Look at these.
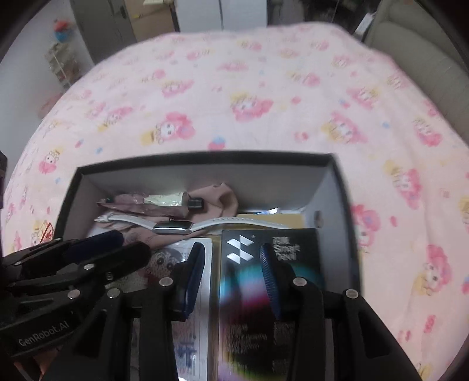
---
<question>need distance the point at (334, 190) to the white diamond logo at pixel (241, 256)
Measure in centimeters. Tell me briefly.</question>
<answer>roughly 10.8 cm</answer>
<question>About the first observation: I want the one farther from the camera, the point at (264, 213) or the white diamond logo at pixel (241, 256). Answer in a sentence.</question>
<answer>My answer is the point at (264, 213).</answer>
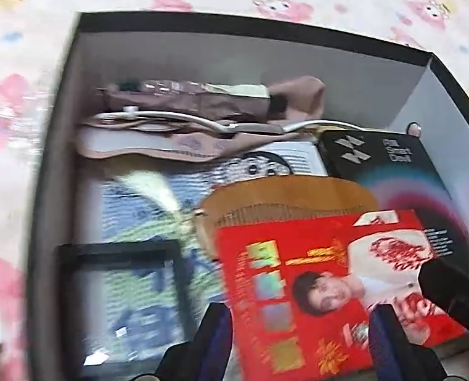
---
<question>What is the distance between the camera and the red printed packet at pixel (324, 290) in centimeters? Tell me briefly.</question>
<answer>Roughly 19.5 cm.</answer>
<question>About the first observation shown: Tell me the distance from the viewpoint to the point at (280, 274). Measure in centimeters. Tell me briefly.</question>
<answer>8.4 cm.</answer>
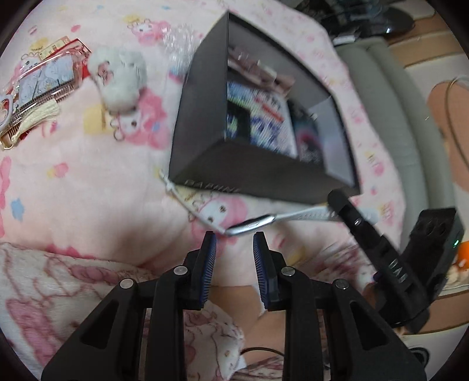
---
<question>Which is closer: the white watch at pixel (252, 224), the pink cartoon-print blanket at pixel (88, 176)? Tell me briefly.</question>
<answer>Closer: the pink cartoon-print blanket</answer>
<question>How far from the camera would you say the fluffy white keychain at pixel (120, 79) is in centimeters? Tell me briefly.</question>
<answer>13.0 cm.</answer>
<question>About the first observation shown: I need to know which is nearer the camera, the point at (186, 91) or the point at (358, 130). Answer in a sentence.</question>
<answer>Pretty sure it's the point at (358, 130).</answer>
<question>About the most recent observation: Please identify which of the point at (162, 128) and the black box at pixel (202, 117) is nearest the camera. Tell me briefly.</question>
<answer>Should be the black box at pixel (202, 117).</answer>
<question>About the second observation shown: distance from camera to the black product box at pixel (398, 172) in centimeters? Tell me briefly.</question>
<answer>Approximately 27.8 cm.</answer>
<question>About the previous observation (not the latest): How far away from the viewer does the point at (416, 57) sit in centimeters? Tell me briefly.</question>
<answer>Close to 29.3 cm.</answer>
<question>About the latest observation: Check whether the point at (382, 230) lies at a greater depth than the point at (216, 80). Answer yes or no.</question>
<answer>Yes.</answer>
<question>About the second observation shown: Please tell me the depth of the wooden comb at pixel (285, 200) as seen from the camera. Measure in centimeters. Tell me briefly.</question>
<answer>23.5 cm, roughly.</answer>
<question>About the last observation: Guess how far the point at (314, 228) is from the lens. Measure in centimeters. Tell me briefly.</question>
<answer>30.2 cm.</answer>
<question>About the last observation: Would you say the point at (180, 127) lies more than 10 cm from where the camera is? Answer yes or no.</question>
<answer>Yes.</answer>
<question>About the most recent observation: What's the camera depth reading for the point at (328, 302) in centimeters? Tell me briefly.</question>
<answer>Roughly 6.3 cm.</answer>
